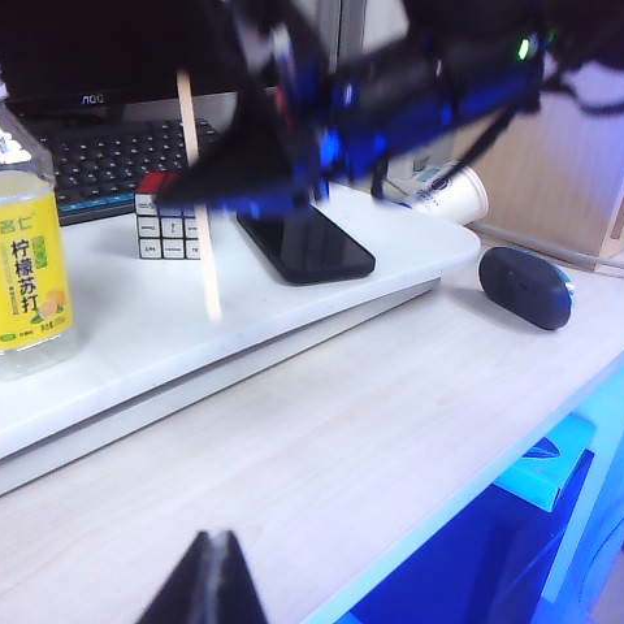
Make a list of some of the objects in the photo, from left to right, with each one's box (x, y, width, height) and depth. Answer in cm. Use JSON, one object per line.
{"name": "rubik's cube", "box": [135, 172, 65, 88], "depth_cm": 48.5}
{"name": "black smartphone", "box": [237, 204, 139, 81], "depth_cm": 50.6}
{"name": "black computer mouse", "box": [478, 247, 97, 83], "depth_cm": 52.6}

